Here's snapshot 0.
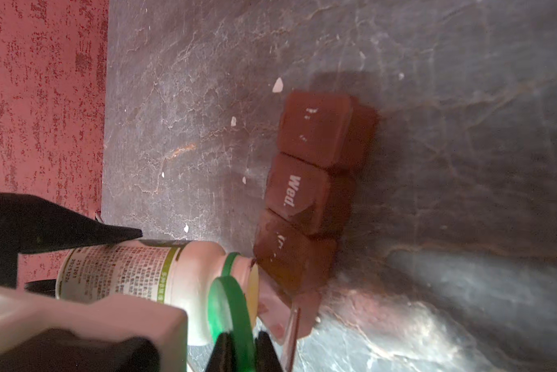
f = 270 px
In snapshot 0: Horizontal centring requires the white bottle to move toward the right.
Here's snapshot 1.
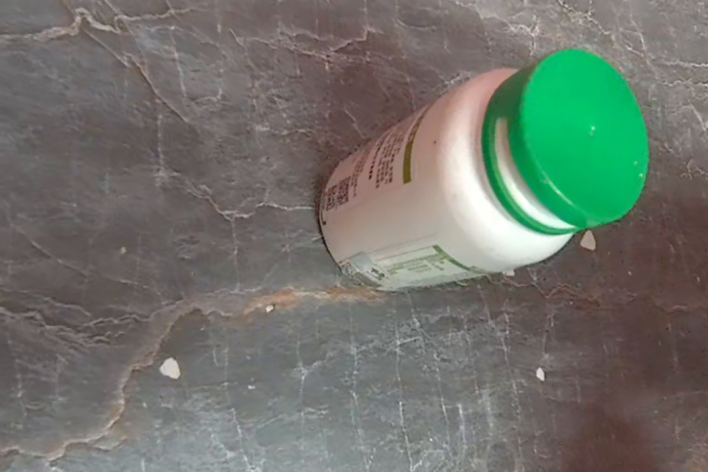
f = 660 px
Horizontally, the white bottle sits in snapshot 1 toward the right.
